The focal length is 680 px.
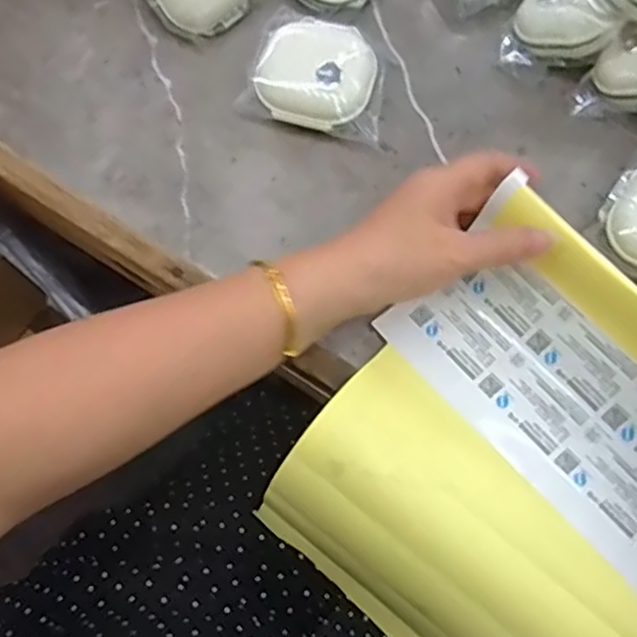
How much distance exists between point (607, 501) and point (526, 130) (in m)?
0.248

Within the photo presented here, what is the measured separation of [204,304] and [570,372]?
21.6cm

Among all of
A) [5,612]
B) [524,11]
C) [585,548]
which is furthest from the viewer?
[524,11]

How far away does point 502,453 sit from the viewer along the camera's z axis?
14.38 inches

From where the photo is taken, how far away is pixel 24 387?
1.024 feet

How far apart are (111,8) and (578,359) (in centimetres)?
40.9

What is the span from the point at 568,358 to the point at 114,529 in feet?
1.027

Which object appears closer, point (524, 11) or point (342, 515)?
point (342, 515)

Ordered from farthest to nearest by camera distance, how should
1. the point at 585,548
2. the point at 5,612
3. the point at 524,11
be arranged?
the point at 524,11 > the point at 5,612 > the point at 585,548

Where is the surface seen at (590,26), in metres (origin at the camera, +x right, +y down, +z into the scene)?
(0.172, -0.184, 0.432)

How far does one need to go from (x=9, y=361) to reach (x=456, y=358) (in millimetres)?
243

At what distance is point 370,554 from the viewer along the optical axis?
1.237 ft

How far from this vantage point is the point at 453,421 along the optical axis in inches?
14.60

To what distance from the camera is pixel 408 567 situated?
1.221ft

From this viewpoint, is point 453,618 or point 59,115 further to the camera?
point 59,115

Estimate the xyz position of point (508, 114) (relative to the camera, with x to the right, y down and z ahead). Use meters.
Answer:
(0.131, -0.140, 0.469)

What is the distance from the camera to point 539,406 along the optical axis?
0.395 meters

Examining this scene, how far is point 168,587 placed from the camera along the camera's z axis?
0.408m

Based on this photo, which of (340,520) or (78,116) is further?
(78,116)

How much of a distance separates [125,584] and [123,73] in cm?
34.3

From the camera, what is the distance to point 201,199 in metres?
0.462

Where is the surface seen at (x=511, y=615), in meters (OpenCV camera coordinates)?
(0.105, 0.162, 0.363)

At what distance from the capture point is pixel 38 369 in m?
0.317
